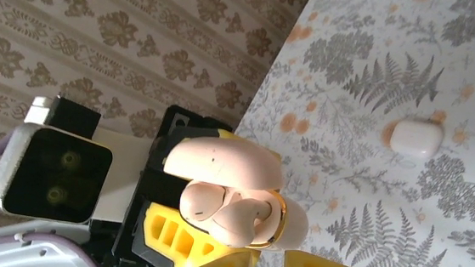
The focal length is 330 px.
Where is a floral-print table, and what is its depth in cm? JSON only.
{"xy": [466, 63], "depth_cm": 41.5}
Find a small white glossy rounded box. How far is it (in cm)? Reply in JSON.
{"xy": [416, 138], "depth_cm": 40.4}
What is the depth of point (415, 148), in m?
0.403
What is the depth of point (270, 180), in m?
0.110
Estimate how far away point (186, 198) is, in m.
0.129
